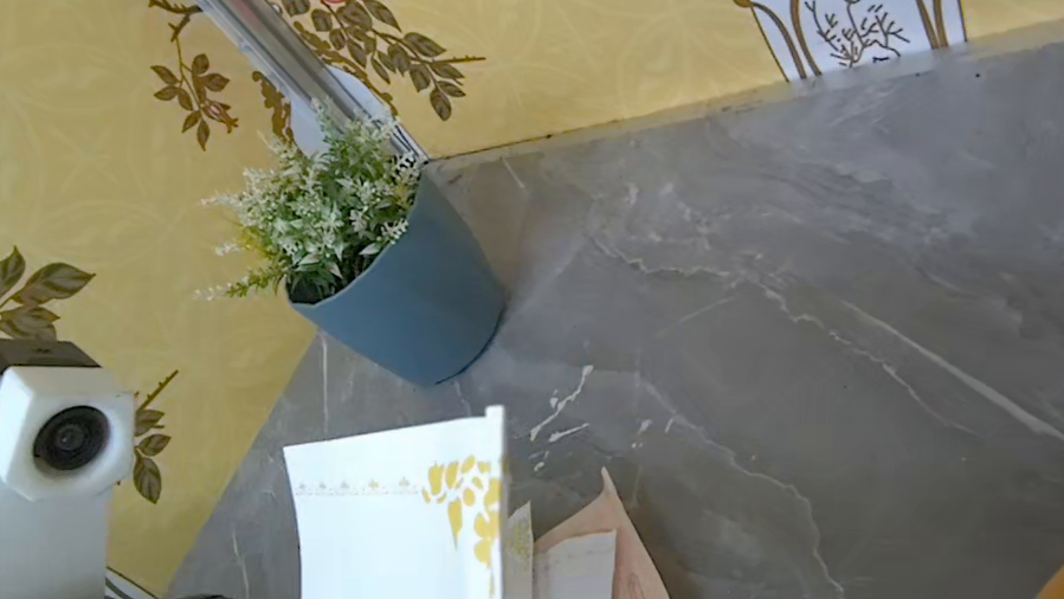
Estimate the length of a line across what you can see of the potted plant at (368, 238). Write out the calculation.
Physical span ≈ 20.0 cm
Edge pixels: (245, 181), (503, 301)
Span in the image = √((503 − 245)² + (301 − 181)²) = 285 px
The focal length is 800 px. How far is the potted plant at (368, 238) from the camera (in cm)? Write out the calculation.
Depth = focal length × physical span / span in the image = 800 × 20.0 / 285 = 56.1 cm
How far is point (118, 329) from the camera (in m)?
0.740
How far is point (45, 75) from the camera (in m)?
0.693
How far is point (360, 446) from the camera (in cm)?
13.8
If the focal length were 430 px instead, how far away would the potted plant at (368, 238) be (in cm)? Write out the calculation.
Depth = focal length × physical span / span in the image = 430 × 20.0 / 285 = 30.2 cm
